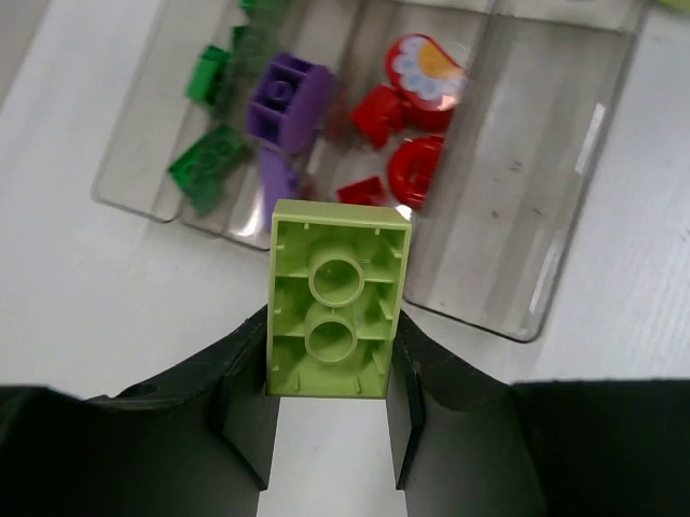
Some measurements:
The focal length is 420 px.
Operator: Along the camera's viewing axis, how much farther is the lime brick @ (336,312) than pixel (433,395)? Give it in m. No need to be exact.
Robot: Subtracting the depth of pixel (433,395) from that of the lime brick @ (336,312) gives 0.04 m.
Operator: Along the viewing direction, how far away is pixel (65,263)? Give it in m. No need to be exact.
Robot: Judging by eye, pixel (65,263) is 0.38 m from the camera.
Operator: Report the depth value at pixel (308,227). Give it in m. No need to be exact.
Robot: From the lens, pixel (308,227) is about 0.10 m away.
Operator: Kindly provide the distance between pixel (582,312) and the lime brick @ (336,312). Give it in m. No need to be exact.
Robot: As the crow flies, pixel (582,312) to the lime brick @ (336,312) is 0.22 m.
